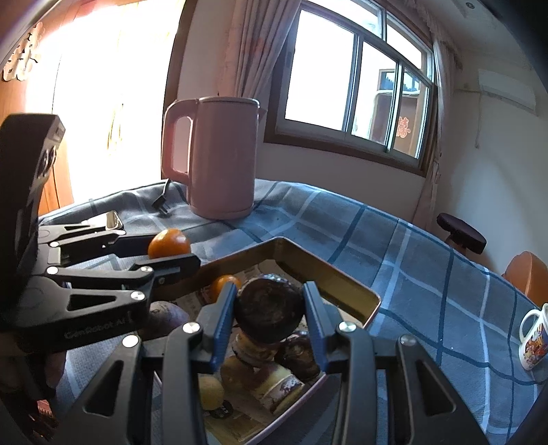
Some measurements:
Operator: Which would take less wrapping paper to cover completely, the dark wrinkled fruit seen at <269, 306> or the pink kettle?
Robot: the dark wrinkled fruit
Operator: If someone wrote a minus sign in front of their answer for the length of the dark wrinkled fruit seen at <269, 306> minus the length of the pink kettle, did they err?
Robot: no
